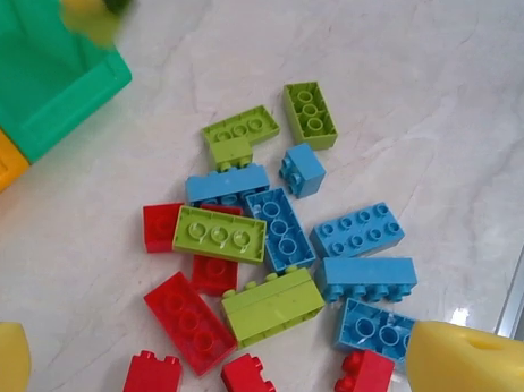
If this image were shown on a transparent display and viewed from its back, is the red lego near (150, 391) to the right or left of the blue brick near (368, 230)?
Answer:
right
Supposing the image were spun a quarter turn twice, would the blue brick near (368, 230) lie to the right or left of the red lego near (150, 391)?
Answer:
left
